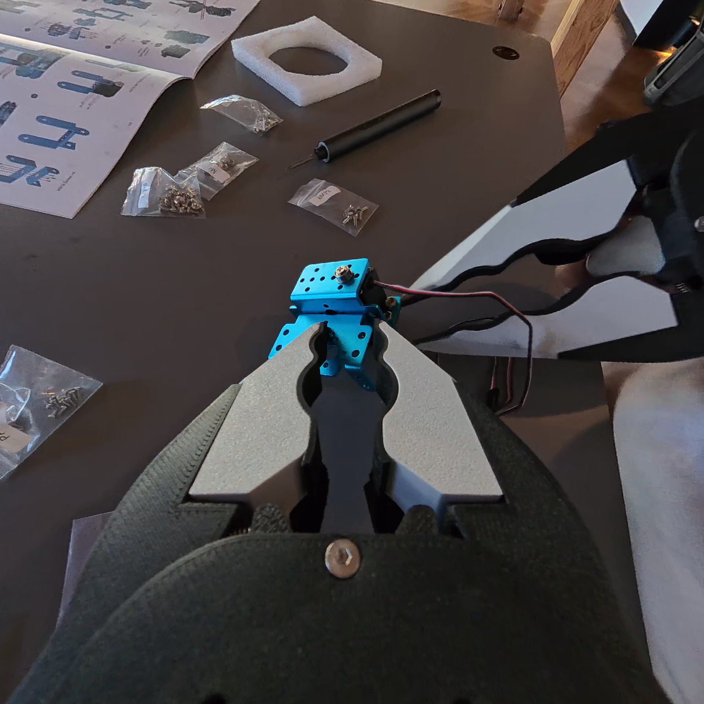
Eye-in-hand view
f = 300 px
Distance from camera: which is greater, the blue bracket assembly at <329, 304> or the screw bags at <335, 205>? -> The screw bags
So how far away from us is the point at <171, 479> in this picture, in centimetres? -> 6.7 centimetres
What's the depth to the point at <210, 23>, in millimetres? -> 354 millimetres
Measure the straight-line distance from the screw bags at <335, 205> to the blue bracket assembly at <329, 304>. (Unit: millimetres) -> 128 millimetres
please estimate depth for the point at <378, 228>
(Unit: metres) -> 0.238 metres
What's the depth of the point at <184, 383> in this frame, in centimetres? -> 17.3 centimetres
